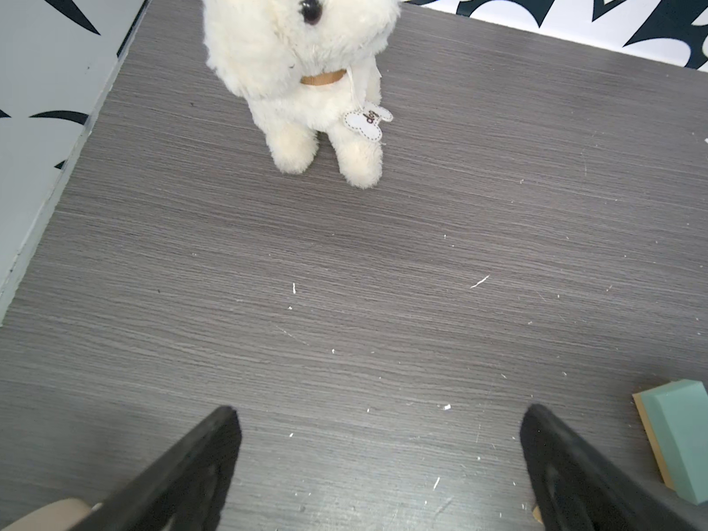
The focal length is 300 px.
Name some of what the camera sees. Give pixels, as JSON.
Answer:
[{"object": "white plush dog", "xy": [305, 87]}]

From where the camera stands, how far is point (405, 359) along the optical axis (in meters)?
0.28

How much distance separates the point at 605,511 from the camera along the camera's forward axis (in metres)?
0.06

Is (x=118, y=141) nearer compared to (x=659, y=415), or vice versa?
(x=659, y=415)

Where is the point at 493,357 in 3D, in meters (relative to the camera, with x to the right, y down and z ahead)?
(0.136, 0.083, 0.280)

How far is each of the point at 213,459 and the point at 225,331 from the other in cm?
21.3

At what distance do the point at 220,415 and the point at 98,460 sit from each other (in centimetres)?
26.1

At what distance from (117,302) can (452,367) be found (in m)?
0.32

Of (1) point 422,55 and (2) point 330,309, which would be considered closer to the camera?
(2) point 330,309

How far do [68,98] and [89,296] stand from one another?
23.4 cm

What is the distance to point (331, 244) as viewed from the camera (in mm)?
306

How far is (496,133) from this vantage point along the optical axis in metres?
0.34

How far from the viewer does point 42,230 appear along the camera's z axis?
0.31m

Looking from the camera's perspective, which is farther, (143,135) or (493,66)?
(493,66)

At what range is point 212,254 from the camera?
303 mm

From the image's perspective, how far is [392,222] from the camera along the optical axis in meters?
0.31

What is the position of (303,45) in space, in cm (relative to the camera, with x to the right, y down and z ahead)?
(-2.8, -11.8, 16.8)

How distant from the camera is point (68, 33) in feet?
1.15
